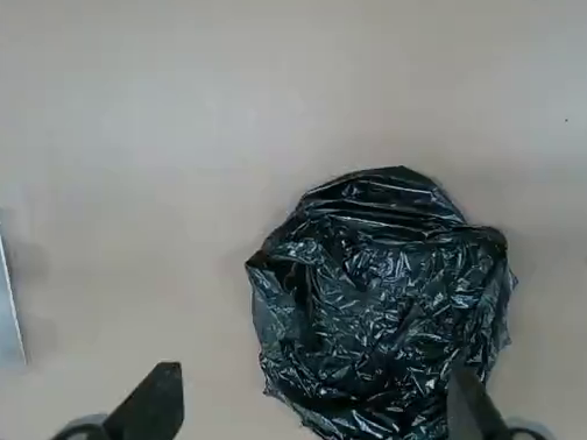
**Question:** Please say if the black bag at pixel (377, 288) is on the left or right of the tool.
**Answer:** Right.

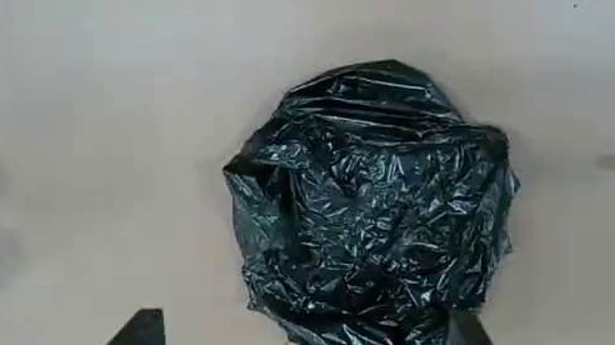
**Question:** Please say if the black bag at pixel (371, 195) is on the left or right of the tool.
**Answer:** Right.

